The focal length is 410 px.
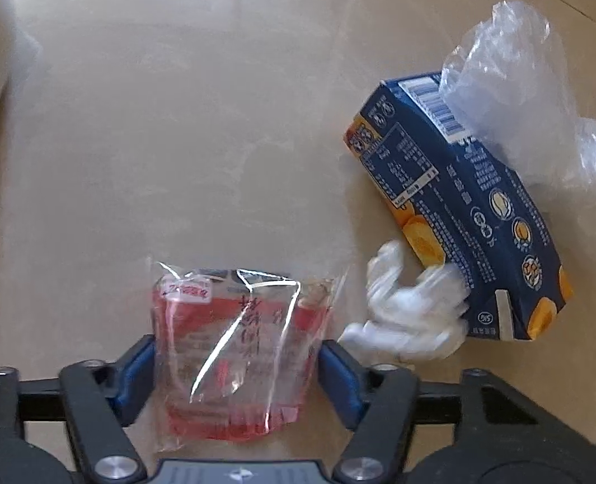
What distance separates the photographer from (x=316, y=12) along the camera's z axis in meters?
0.21

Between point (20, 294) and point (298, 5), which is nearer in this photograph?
point (20, 294)

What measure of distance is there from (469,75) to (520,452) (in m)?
0.12

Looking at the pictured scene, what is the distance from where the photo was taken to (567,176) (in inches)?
5.52

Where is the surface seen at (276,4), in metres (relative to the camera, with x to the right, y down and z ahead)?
(-0.008, -0.131, 0.204)

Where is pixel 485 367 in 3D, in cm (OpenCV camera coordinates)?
(9.0, 5.8, 17.7)

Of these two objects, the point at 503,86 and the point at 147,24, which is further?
the point at 147,24

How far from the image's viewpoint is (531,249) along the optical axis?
5.69 inches

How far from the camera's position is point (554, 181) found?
0.464ft

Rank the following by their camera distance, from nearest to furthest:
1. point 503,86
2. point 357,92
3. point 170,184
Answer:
1. point 503,86
2. point 170,184
3. point 357,92

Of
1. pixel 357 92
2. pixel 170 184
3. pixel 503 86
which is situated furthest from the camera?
pixel 357 92

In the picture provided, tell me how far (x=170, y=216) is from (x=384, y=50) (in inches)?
5.67

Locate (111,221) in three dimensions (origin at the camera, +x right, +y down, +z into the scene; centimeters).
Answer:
(-7.7, -0.9, 16.1)

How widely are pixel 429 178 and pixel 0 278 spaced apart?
0.608 ft

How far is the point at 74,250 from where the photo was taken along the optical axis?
15.4 centimetres

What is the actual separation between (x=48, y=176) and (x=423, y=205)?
0.538 feet

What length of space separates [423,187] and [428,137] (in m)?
0.02

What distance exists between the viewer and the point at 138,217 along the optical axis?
163 millimetres

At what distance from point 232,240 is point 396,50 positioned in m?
0.14

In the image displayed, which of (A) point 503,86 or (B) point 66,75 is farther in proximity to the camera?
(B) point 66,75

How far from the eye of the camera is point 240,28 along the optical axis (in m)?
0.20

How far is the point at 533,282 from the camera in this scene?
0.14 m

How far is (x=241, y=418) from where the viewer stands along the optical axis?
0.12 m
